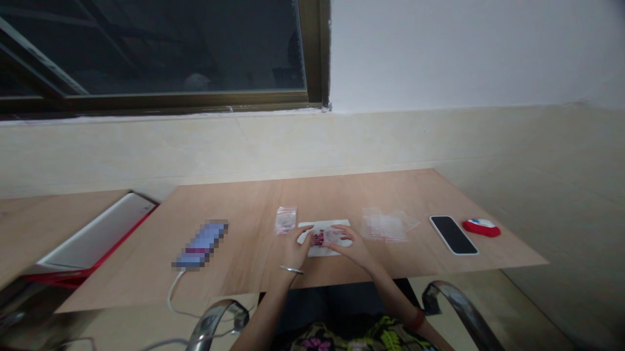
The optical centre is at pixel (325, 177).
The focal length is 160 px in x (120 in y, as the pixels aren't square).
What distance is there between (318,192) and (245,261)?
0.380 meters

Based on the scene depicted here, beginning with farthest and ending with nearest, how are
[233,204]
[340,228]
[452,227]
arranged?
1. [233,204]
2. [452,227]
3. [340,228]

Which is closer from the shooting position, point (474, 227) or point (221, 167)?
point (474, 227)

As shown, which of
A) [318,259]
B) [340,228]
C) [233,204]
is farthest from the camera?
[233,204]

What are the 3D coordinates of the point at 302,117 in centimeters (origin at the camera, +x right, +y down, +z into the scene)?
(-7.7, -26.3, 52.2)

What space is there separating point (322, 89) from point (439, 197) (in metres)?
0.666

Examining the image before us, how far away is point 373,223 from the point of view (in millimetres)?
526

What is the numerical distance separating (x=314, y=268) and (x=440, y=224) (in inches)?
16.80

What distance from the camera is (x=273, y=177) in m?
0.735

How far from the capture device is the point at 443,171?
796 mm

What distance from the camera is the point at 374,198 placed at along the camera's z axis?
0.633 metres

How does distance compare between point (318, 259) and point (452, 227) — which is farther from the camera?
point (452, 227)

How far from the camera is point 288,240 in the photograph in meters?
0.351

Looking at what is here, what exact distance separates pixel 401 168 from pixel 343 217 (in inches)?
18.09

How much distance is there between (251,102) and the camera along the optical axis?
0.480 m

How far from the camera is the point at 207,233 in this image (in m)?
0.482

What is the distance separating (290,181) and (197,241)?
414 millimetres

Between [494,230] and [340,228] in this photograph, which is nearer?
[340,228]

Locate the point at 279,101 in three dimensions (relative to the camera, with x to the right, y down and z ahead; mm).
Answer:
(-142, -310, 486)

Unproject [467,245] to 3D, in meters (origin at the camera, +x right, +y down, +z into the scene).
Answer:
(0.409, 0.259, 0.461)

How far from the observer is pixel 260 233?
1.684 ft

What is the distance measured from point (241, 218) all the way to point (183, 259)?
7.54 inches

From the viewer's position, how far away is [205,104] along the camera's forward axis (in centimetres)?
47.7
